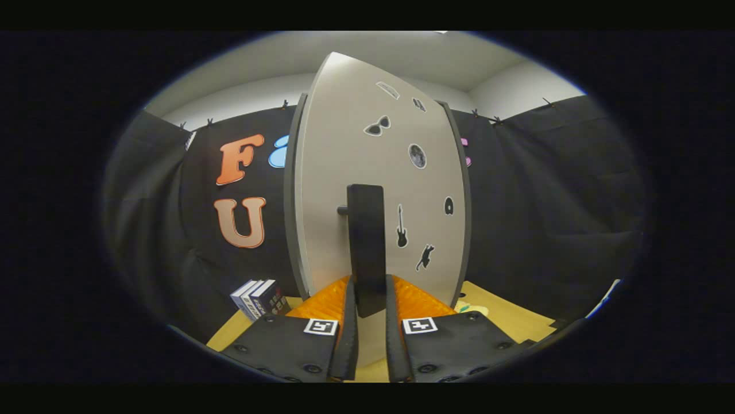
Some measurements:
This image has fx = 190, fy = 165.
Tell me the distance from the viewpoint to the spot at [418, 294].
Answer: 0.110 metres
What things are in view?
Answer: A gripper, a grey panel with stickers and a black handle, books, a yellow table, and black curtains with colorful letters are in view.
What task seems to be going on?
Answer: The gripper seems to be reaching for or pulling the black handle on the grey, stickered panel, perhaps to open or close it.
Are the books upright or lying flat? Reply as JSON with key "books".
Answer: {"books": "upright"}
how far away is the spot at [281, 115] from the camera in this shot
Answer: 0.854 metres
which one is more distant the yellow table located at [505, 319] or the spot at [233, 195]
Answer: the spot at [233, 195]
